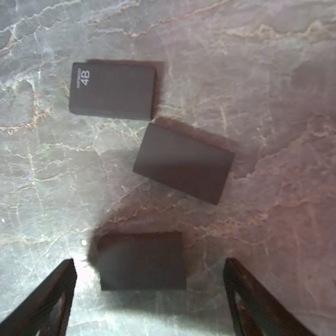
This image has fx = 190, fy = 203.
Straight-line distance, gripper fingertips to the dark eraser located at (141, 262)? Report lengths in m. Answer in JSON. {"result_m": 0.007}
